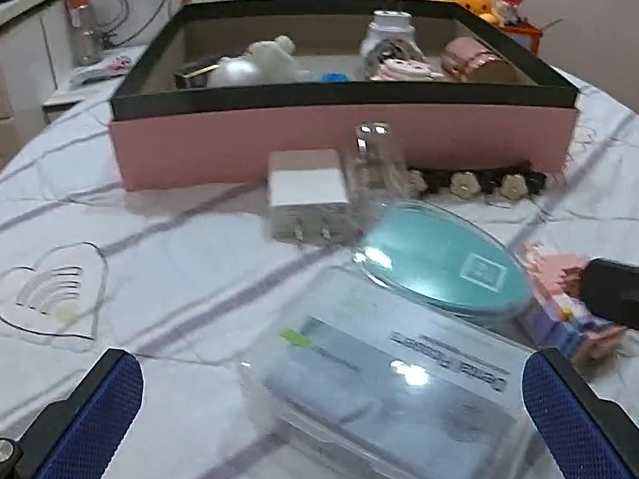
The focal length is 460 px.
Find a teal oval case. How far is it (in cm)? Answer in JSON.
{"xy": [424, 251], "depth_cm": 17.6}
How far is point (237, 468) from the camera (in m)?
0.133
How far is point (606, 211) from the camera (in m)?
0.246
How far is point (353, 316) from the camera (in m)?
0.147
